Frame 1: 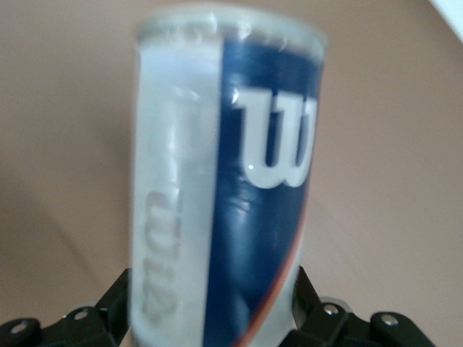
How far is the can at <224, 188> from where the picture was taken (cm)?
11.0
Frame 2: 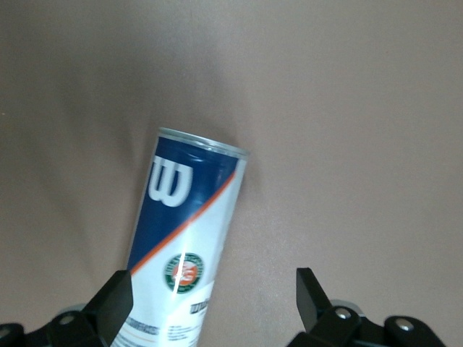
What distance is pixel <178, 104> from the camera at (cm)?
25.7
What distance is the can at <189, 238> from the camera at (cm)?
18.8
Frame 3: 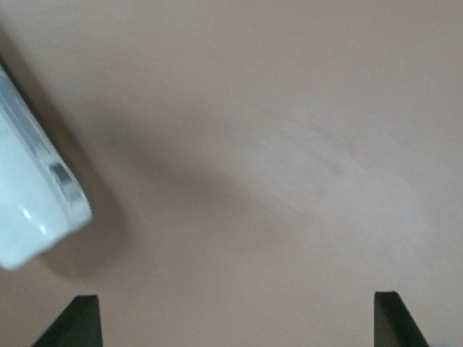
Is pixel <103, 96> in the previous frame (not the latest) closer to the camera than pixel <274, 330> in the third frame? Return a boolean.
True
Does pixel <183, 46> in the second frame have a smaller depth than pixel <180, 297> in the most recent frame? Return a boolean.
True
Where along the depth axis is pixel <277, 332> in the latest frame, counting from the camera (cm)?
38.5
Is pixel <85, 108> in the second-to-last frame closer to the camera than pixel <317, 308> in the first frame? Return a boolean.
False
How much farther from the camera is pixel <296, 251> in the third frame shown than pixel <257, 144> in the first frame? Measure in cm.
27.0
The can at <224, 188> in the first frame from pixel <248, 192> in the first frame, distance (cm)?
1.0
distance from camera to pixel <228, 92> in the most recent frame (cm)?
37.2
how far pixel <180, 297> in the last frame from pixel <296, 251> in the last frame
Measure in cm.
9.9
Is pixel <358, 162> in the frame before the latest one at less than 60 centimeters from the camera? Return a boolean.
True
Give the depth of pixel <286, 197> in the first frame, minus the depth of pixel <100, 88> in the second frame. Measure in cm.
-13.4
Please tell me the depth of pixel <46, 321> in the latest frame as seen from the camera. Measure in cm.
38.5
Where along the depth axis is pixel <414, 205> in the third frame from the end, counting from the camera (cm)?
28.3
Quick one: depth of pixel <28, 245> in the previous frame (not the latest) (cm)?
25.9
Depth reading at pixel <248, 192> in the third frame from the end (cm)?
11.1
